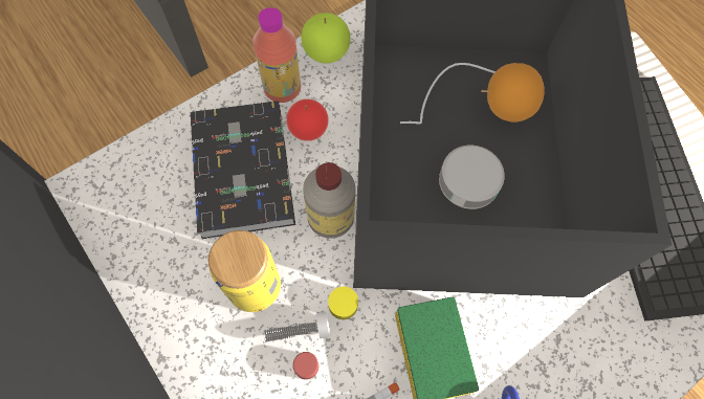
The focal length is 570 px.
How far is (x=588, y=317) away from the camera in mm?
731

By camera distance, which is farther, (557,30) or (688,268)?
(557,30)

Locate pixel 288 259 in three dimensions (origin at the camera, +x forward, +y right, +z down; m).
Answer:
(0.756, -0.084, 0.079)

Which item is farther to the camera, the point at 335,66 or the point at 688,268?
the point at 335,66

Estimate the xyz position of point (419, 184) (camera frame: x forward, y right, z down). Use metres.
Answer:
(0.797, 0.095, -0.021)

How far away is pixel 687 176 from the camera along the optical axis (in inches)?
31.19

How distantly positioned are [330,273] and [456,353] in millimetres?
189

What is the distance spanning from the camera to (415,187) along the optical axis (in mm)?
795

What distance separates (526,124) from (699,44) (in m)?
1.38

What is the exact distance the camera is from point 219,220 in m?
0.75

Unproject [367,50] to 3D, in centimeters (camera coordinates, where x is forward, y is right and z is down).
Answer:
(62.0, 1.6, -16.3)

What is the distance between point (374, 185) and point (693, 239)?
1.418 ft

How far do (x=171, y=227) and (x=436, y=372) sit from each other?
0.39 m

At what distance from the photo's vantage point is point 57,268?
58.3 centimetres

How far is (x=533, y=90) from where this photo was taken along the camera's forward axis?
0.77 metres

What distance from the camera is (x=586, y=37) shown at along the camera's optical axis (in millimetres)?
733

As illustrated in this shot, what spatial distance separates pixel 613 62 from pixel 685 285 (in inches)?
12.17

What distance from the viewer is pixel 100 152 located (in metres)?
0.81

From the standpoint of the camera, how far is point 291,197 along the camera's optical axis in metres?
0.77

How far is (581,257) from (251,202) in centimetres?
41.2
